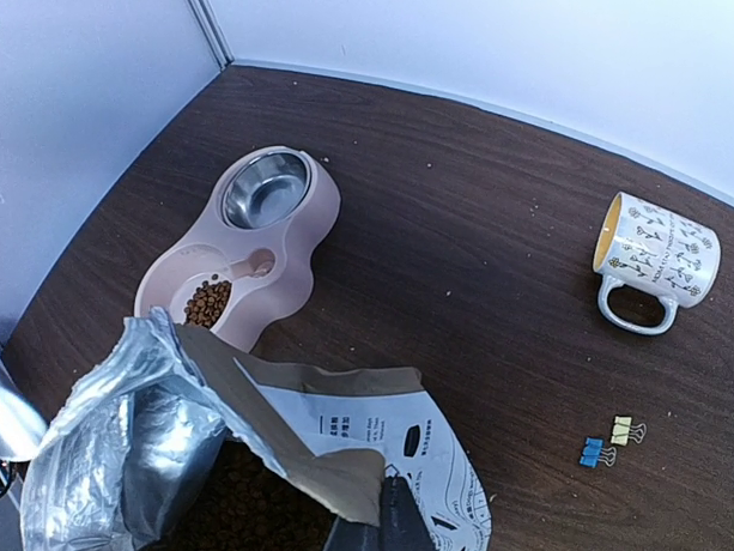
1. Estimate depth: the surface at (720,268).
36.1 cm
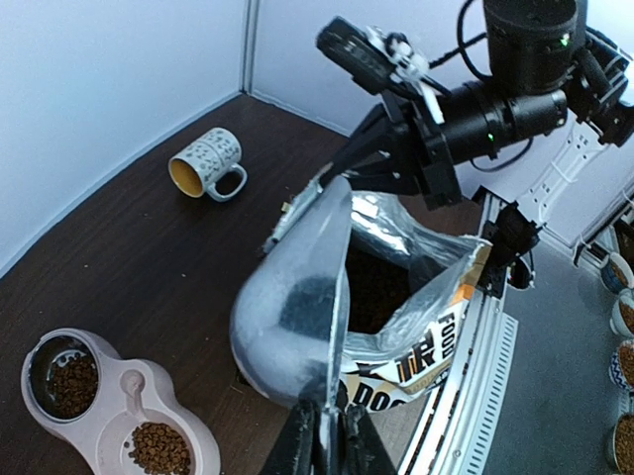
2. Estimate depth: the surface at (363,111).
77.4 cm
